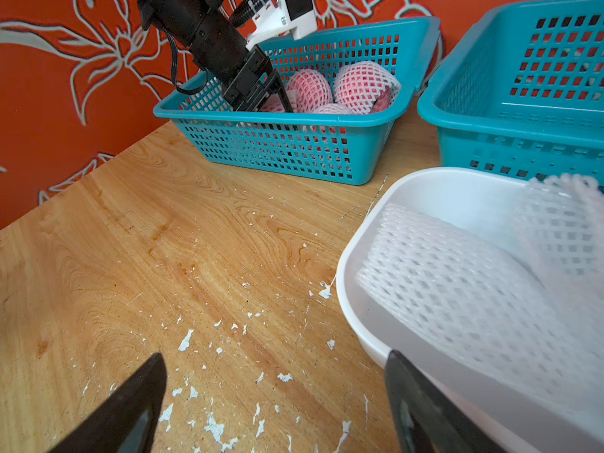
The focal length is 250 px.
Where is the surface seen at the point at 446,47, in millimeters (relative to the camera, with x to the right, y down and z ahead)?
(223, -261, 416)

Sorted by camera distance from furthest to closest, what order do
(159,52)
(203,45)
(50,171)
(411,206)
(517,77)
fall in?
(159,52) > (50,171) > (517,77) > (203,45) > (411,206)

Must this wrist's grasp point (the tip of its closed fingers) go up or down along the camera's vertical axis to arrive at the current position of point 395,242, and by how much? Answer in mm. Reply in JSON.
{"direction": "up", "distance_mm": 39}

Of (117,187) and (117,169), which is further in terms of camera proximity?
(117,169)

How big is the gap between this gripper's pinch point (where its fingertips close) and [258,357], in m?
0.137

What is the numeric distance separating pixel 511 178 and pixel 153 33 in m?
0.730

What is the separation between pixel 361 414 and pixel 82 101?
70.6 centimetres

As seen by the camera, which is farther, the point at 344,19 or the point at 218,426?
the point at 344,19

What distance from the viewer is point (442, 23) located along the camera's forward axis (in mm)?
399

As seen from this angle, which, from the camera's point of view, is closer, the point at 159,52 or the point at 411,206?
the point at 411,206

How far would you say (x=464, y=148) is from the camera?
0.735 feet

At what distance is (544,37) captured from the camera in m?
0.326

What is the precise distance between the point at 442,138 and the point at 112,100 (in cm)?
66.4

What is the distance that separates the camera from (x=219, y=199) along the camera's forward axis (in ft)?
1.193

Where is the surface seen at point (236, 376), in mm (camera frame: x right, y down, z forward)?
(-56, 117, 210)

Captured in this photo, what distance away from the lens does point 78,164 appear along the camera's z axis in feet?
1.722

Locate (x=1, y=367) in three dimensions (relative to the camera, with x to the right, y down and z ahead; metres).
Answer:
(-0.329, 0.144, 0.247)

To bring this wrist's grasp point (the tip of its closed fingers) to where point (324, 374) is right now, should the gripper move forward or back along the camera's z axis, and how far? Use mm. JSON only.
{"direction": "forward", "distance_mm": 107}

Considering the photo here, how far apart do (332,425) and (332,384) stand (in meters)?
0.023

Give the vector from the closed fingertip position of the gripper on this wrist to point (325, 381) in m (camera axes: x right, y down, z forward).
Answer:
(0.026, 0.062, 0.104)

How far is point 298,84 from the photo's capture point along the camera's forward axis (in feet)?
1.258

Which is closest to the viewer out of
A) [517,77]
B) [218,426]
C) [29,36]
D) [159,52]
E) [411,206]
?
[218,426]

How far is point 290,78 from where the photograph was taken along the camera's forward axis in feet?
1.286

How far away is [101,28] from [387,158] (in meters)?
0.623

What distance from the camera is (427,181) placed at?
0.763 ft

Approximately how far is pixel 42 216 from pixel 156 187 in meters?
0.237

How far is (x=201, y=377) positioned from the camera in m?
0.213
